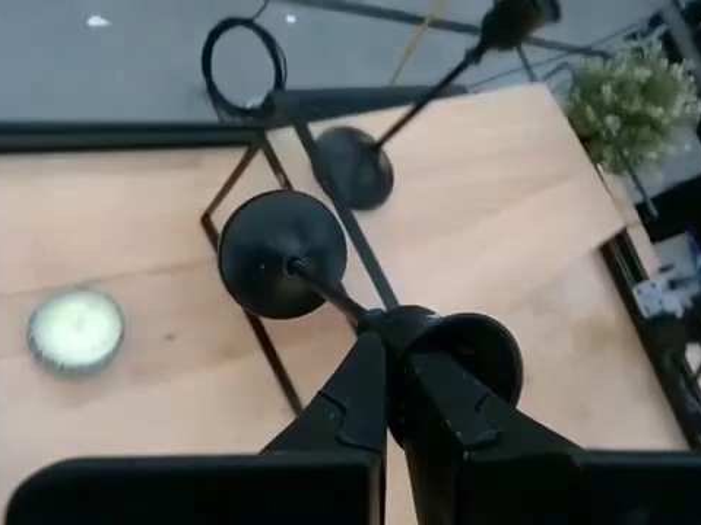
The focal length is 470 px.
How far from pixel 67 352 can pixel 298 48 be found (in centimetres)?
165.7

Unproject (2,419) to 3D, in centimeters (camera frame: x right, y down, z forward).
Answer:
(-23.7, 10.7, 31.1)

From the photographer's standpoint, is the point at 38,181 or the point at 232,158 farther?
the point at 232,158

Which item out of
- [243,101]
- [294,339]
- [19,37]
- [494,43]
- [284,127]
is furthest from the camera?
[243,101]

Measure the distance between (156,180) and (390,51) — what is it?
182.0cm

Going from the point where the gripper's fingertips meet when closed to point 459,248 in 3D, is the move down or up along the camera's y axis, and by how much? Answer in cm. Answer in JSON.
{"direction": "up", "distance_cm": 3.1}

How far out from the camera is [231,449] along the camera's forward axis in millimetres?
382

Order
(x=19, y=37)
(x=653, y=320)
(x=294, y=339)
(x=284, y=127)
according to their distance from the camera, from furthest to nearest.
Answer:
(x=19, y=37)
(x=653, y=320)
(x=294, y=339)
(x=284, y=127)

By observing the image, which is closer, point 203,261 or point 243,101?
point 203,261

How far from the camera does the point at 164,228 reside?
0.415m

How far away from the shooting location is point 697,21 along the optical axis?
972 mm

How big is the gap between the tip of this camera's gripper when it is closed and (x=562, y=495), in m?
0.073

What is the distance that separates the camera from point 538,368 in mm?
612

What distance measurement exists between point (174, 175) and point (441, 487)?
0.424 m

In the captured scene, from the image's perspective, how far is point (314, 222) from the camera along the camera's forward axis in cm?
20.1

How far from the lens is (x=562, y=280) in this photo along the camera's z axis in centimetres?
70.0

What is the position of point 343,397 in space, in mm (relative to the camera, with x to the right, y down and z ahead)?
(-1, 21, 73)

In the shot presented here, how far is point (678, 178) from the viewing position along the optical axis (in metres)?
1.030

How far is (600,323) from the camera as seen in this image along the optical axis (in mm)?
716

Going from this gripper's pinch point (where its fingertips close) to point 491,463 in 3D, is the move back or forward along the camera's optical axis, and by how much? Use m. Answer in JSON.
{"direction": "back", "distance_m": 0.057}

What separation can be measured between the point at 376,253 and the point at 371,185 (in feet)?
0.160

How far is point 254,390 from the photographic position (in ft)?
1.342

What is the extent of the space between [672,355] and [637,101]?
40.6 centimetres

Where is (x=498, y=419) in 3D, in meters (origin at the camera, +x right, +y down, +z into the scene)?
(0.021, 0.022, 0.066)

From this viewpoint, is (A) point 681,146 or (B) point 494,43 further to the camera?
(A) point 681,146

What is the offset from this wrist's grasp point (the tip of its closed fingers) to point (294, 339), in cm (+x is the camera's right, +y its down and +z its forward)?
(-6.1, 5.2, 33.6)
